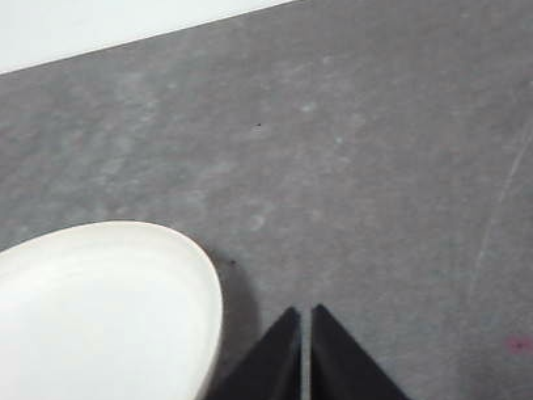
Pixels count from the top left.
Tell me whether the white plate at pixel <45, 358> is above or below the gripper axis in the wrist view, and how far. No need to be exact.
0.12 metres down.

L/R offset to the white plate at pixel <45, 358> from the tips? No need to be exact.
0.13 metres to the left.

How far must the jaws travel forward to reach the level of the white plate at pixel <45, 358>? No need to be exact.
0.15 metres.

